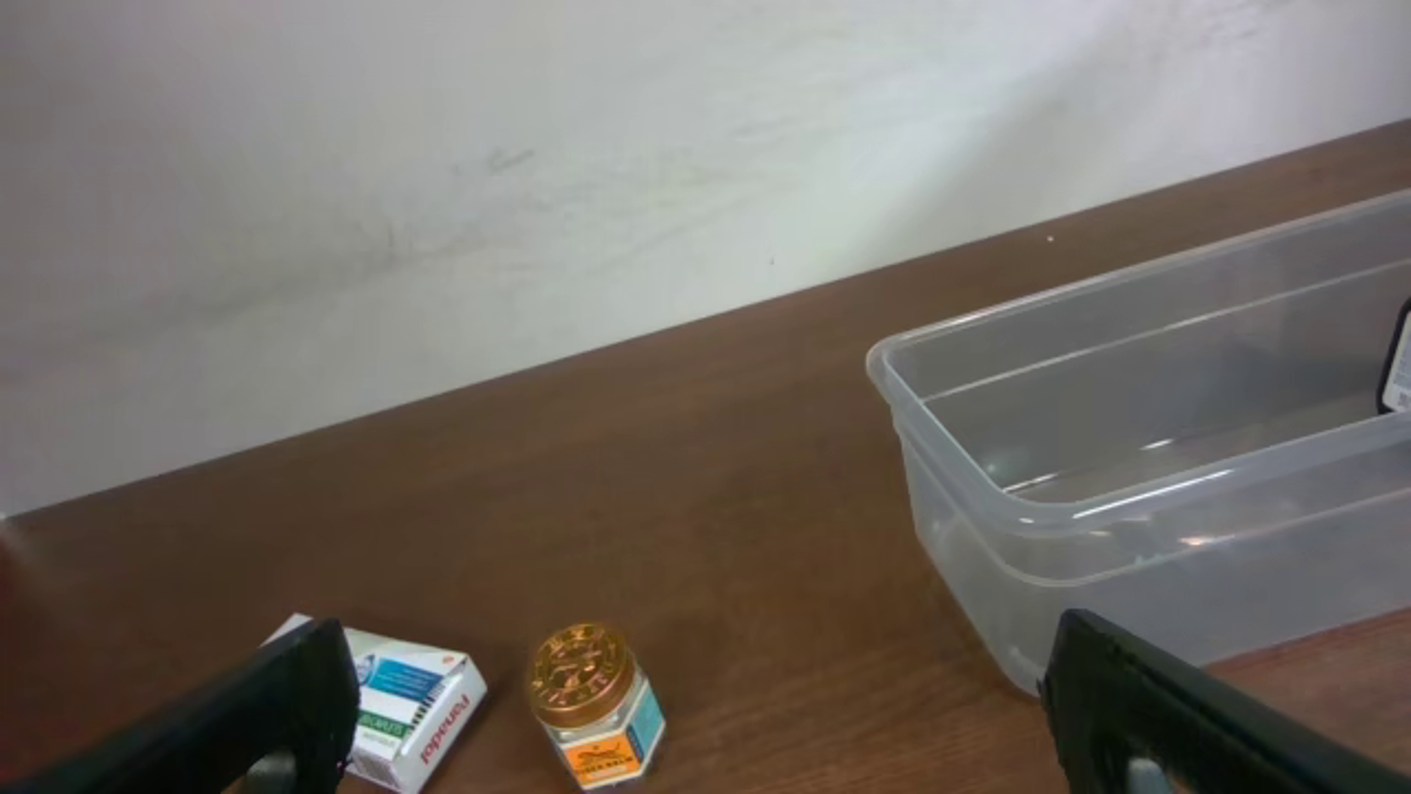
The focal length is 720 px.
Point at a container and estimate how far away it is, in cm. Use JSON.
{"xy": [1158, 459], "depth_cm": 34.9}
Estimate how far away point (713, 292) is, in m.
0.626
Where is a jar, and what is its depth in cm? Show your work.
Position in the image: (589, 687)
Edge pixels: (549, 733), (645, 676)
Apparent span = √((645 − 549)² + (733 − 676)²) = 112 px
Physical span ≈ 3.9 cm
Depth = focal length × physical span ÷ apparent span = 720 × 3.9 ÷ 112 = 25.1 cm
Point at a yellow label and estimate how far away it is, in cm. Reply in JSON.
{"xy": [605, 759], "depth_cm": 26.2}
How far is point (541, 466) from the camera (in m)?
0.485
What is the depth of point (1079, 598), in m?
0.225
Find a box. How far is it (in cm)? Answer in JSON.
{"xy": [419, 680], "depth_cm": 30.2}
